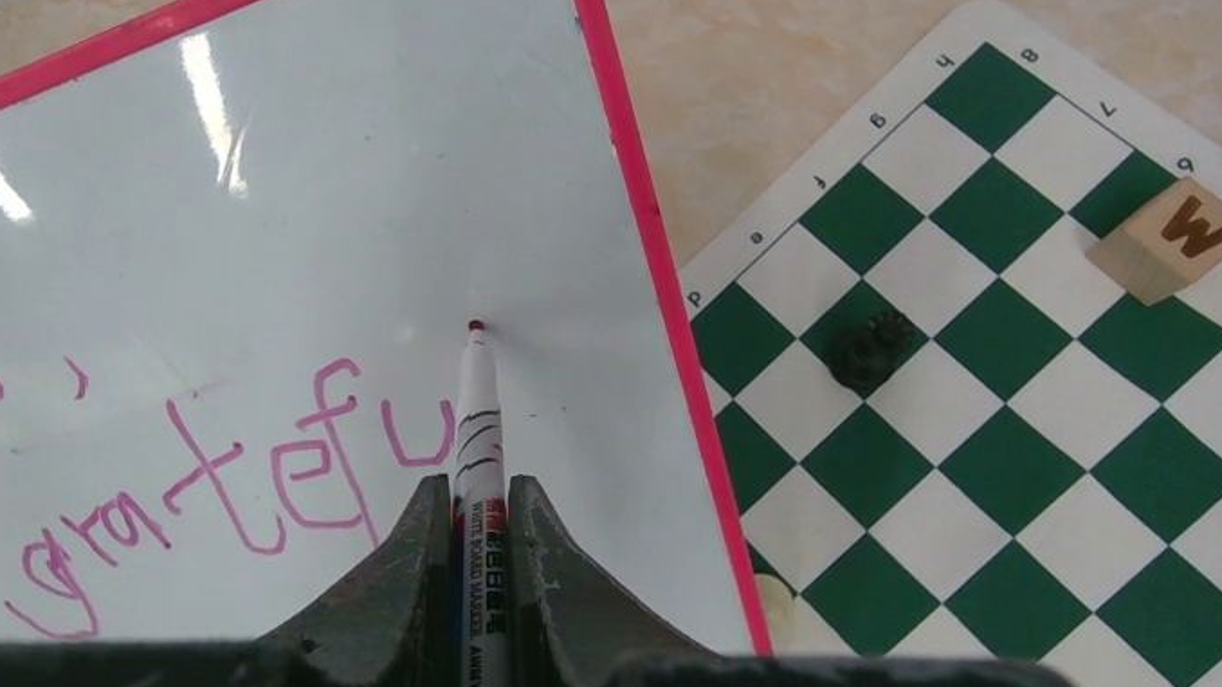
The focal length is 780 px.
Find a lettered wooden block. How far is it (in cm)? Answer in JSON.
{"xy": [1185, 231], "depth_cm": 27.8}
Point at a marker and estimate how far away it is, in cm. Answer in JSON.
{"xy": [478, 433], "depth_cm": 15.0}
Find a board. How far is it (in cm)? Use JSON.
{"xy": [1015, 507], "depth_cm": 30.1}
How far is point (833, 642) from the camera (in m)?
0.31
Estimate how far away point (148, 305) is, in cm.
19.7
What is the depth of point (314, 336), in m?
0.20
